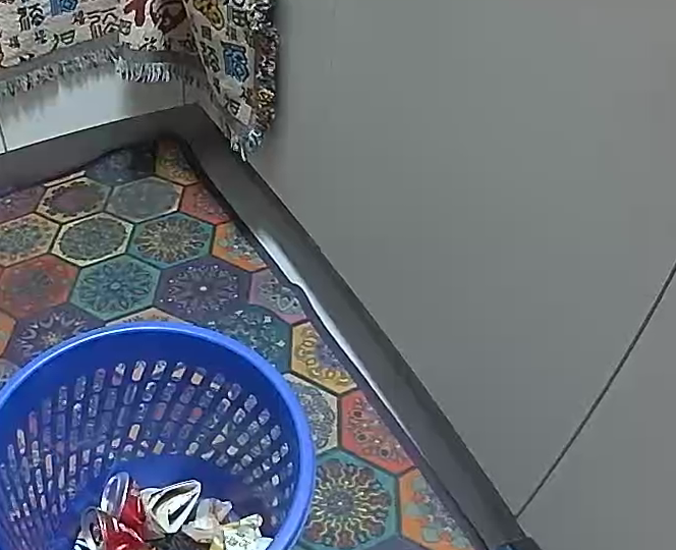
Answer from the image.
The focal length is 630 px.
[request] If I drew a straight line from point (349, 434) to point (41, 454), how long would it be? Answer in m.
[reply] Just about 0.360 metres.
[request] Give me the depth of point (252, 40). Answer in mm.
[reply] Its depth is about 697 millimetres.
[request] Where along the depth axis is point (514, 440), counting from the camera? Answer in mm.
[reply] 514 millimetres or so.
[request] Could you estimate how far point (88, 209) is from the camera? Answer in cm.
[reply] Close to 97.7 centimetres.
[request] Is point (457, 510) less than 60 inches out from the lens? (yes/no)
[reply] Yes.
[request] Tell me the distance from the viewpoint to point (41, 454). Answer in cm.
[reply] That's 46.1 centimetres.
